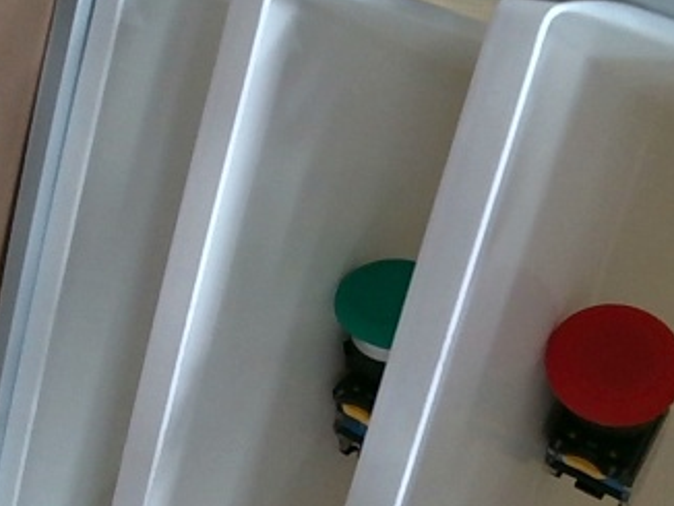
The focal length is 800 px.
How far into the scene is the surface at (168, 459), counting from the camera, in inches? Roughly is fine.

Somewhere near 8 in.

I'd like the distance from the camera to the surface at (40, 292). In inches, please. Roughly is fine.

Around 10 in.

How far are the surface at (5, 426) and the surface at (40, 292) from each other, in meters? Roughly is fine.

0.05 m or so.

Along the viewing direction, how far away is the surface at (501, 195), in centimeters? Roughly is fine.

The depth is 16 cm.

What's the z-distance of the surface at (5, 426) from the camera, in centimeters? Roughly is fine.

That's 26 cm.

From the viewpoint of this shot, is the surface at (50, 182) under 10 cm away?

no

